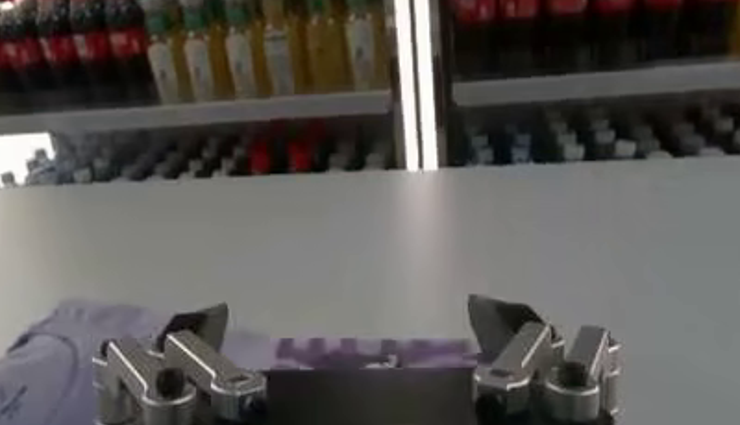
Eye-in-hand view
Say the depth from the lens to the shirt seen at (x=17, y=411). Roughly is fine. The shirt seen at (x=17, y=411) sits about 0.30m away.
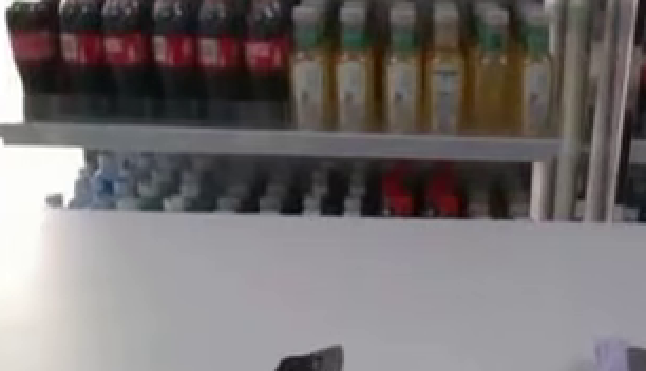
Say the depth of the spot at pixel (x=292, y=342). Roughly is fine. The spot at pixel (x=292, y=342) sits about 0.43m away.
